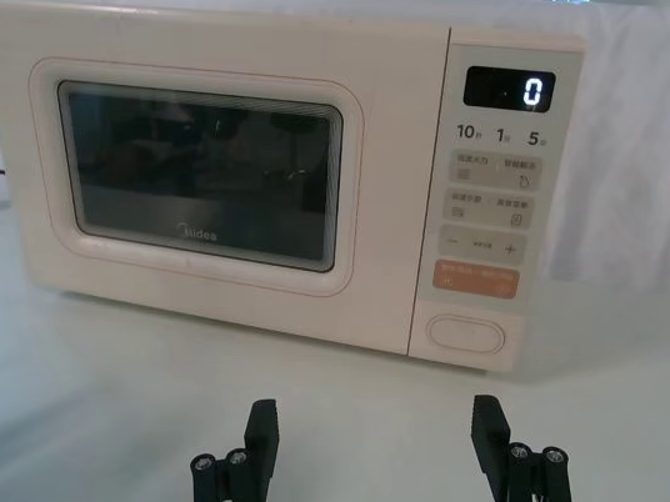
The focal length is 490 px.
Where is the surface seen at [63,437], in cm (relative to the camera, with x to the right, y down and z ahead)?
(-16.7, 11.5, 30.7)

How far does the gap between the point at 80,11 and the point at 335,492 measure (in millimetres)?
352

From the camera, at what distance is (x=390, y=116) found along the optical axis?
1.044 ft

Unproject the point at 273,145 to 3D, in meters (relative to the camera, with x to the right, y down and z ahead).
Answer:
(-0.043, -0.074, 0.349)

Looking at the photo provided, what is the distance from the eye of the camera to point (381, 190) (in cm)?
33.8

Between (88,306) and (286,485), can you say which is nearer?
(286,485)

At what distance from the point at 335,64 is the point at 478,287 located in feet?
0.589

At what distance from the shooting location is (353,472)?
296 millimetres

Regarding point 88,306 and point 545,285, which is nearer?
point 88,306

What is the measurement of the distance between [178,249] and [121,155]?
83mm

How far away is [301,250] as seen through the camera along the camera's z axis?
375mm

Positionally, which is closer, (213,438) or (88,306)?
(213,438)

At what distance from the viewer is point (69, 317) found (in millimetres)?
426

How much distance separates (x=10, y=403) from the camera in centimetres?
33.1

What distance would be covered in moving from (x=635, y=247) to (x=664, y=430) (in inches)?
12.63

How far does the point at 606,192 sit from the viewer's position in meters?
0.585

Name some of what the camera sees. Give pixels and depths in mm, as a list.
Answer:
- orange key [476,279]: 343 mm
- button [465,335]: 362 mm

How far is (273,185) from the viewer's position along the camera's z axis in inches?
14.22
